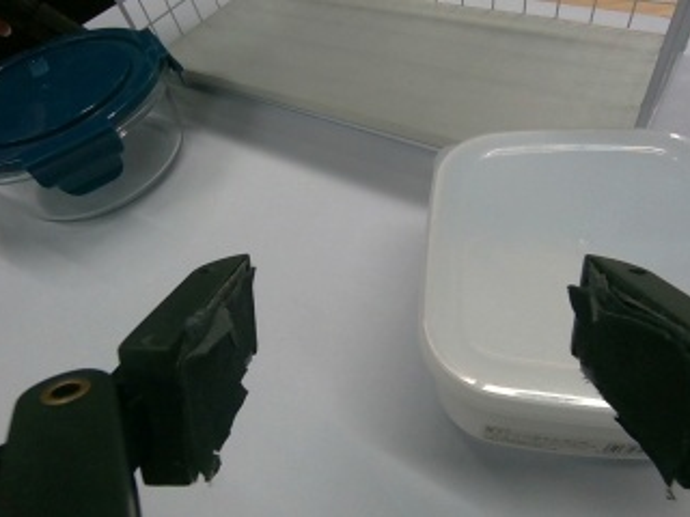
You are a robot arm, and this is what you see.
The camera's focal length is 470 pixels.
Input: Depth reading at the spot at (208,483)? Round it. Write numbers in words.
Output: twenty-one centimetres
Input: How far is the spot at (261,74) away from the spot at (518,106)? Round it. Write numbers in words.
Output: twenty centimetres
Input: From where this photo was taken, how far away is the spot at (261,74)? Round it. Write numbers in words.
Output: thirty-seven centimetres
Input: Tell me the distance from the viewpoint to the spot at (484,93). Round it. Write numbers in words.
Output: thirty-one centimetres
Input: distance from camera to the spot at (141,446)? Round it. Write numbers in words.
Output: seven centimetres
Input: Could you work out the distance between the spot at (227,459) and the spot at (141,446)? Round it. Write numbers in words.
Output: sixteen centimetres
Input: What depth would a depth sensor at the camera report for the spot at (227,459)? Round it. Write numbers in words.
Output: twenty-one centimetres
